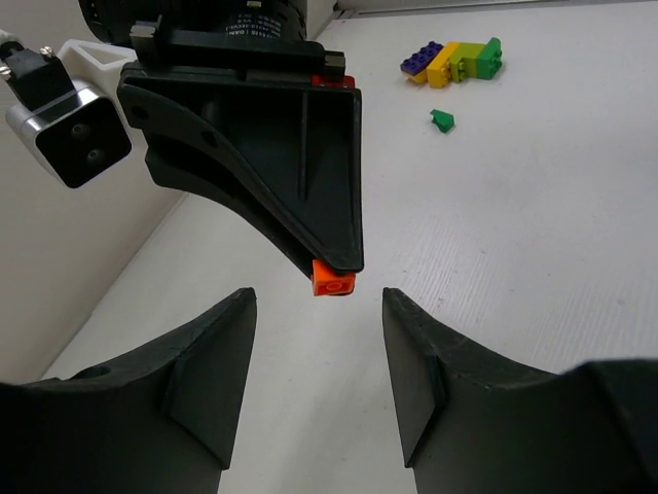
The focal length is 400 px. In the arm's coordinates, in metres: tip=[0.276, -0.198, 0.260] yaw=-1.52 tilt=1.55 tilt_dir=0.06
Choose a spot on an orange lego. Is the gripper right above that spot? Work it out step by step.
Orange lego: pixel (327, 283)
Spot straight below the gripper: (428, 442)
Offset right in the picture ≈ 0.003 m
Offset up in the picture ≈ 0.007 m
Picture right, in the arm's axes = (cos(yaw), sin(yaw)) = (cos(-1.52), sin(-1.52)) = (0.051, -0.999)
Picture up, in the arm's axes = (-sin(yaw), cos(yaw)) = (0.999, 0.051)
Move = offset right × picture right + offset up × picture up = 0.003 × (0.051, -0.999) + 0.007 × (0.999, 0.051) = (0.007, -0.003) m
Target = tip + move = (0.276, -0.198) + (0.007, -0.003) = (0.283, -0.201) m
Length of the move = √(0.007² + (-0.003)²) = 0.008 m
Lined up (within 0.02 m)? 0.008 < 0.02, so yes
